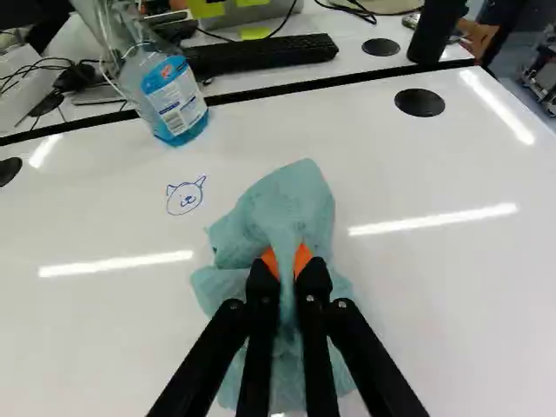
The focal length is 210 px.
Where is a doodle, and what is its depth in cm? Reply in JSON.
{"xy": [186, 195], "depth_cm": 32.1}
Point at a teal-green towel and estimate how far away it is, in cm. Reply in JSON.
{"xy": [287, 210], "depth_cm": 15.1}
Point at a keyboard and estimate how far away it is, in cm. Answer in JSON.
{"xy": [284, 51], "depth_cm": 45.9}
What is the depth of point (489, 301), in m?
0.22
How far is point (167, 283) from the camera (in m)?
0.26
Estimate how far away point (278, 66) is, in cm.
47.7
